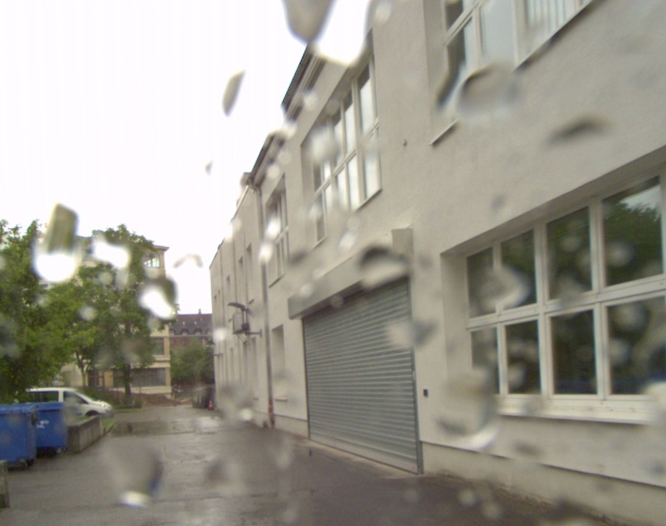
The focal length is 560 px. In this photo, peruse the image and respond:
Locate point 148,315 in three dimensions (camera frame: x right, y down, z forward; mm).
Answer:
(-14516, 3931, 42637)

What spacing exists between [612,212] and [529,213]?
2.44 ft

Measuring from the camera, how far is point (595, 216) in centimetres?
592

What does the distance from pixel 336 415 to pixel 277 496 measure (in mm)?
5287

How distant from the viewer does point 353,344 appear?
11274mm

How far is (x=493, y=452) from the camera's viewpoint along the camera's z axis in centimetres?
665

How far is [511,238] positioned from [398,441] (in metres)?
3.85

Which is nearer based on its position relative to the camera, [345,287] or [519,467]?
[519,467]

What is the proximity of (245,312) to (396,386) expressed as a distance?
44.2 feet

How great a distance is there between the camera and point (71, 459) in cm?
1237

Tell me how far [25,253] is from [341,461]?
1207cm

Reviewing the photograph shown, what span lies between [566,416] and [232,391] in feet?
75.5

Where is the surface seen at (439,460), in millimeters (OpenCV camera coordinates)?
(1512, 2820, 7975)

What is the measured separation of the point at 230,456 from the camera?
12.4 meters

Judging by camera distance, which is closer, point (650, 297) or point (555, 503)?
point (650, 297)

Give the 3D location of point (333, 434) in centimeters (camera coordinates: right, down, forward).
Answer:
(-2, 389, 1257)

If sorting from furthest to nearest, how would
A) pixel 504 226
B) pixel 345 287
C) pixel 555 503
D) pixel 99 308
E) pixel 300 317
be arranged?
pixel 99 308, pixel 300 317, pixel 345 287, pixel 504 226, pixel 555 503

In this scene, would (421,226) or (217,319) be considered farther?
(217,319)

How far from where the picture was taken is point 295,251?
1555cm

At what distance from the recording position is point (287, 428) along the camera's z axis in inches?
663

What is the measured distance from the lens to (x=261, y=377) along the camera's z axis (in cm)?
1927

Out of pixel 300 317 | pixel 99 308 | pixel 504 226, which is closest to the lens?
pixel 504 226

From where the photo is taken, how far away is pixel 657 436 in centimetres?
459
